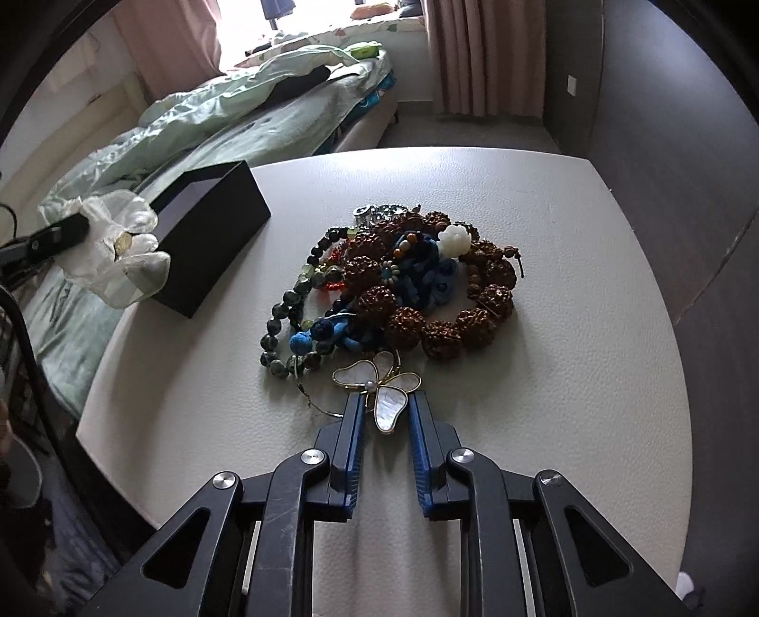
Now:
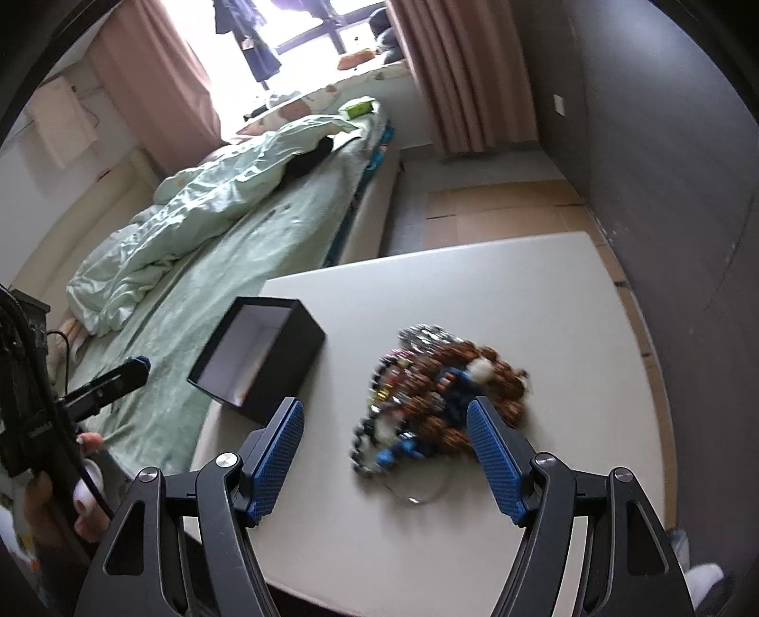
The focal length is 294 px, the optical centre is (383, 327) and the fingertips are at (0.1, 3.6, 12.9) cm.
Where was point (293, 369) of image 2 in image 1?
[224, 244]
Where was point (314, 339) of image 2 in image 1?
[255, 214]
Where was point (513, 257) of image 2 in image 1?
[504, 161]
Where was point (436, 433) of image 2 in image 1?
[383, 313]
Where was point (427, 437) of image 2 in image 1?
[369, 318]
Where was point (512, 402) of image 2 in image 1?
[497, 287]
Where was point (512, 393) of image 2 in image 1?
[497, 276]
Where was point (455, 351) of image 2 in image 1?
[422, 220]
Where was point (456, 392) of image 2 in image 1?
[419, 264]
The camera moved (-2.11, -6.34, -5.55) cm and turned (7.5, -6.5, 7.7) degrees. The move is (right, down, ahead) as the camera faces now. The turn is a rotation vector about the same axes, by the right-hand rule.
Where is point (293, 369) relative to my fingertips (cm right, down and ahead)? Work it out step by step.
Same point in image 1: (224, 244)
Lens distortion: too large to triangulate
Estimated depth ≈ 26.4 cm
Right of the camera ≈ -8.4 cm
Down from the camera ≈ 4.0 cm
Offset = (right, down, depth) - fingertips = (-8.4, 4.0, 26.4) - (0.1, 3.6, 12.9) = (-8.5, 0.4, 13.5) cm
Between the fingers? no
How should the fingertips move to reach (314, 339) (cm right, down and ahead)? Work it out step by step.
Same point in image 1: (255, 214)
Lens distortion: too large to triangulate
Estimated depth ≈ 28.7 cm
Right of the camera ≈ -6.9 cm
Down from the camera ≈ 1.2 cm
Offset = (right, down, depth) - fingertips = (-6.9, 1.2, 28.7) - (0.1, 3.6, 12.9) = (-7.0, -2.4, 15.8) cm
Between the fingers? no
